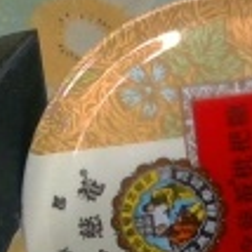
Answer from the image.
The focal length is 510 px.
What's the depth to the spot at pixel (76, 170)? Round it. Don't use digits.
seven centimetres

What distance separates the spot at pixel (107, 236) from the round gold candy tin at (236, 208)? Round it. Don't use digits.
two centimetres

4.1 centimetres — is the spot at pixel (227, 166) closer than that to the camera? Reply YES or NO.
NO

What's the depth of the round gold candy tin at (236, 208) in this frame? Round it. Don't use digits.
seven centimetres

